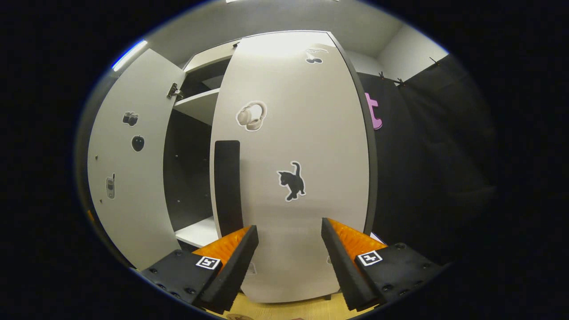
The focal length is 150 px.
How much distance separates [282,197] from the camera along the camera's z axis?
0.617ft

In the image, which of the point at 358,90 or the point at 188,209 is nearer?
the point at 358,90

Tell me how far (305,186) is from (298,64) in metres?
0.26

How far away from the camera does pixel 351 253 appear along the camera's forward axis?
7.4 cm

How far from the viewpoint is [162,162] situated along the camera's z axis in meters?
0.32

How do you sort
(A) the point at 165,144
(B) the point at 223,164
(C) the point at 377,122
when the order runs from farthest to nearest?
(C) the point at 377,122 → (A) the point at 165,144 → (B) the point at 223,164

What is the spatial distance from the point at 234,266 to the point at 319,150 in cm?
18.2

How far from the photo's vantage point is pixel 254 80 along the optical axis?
21.0cm

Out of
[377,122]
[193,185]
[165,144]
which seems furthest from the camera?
[377,122]

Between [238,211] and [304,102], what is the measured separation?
0.20m

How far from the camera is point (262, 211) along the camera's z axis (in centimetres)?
18.6

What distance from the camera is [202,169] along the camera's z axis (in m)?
0.55

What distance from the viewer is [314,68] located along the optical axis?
21.3 centimetres

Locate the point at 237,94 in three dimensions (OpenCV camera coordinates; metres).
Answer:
(-0.082, -0.133, 0.207)

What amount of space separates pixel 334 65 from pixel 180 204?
650 mm

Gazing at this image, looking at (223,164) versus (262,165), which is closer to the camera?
(223,164)

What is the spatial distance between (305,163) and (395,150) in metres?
0.84

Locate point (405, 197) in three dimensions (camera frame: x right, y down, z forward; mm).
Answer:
(784, 251, 660)

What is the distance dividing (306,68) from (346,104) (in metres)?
0.11

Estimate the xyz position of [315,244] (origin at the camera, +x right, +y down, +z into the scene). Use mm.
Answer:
(46, 139, 180)

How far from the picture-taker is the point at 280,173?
19.1cm

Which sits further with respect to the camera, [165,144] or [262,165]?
[165,144]

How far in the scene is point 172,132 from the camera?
354 millimetres
